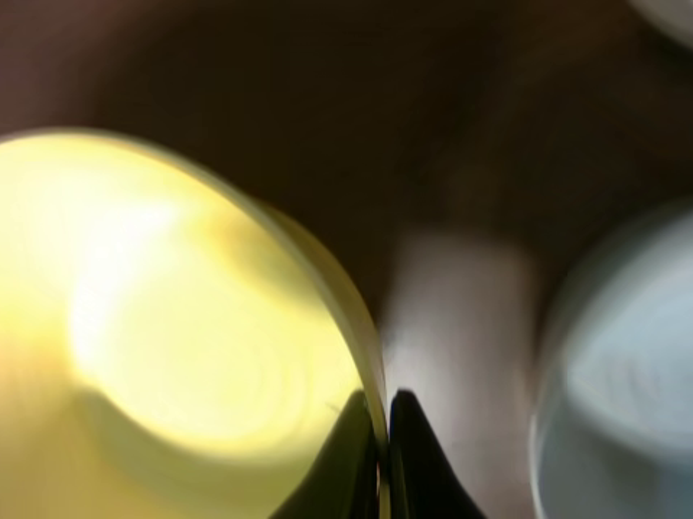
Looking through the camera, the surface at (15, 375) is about 13.8 centimeters away.
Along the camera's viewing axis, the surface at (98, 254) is 13.9 centimeters out.
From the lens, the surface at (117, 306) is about 14.3 centimeters away.
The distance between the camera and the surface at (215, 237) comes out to 13.6 centimeters.
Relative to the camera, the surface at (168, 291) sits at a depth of 14.1 centimeters.
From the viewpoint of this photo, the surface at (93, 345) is 14.6 centimeters away.
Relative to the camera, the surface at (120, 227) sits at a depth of 13.6 centimeters.
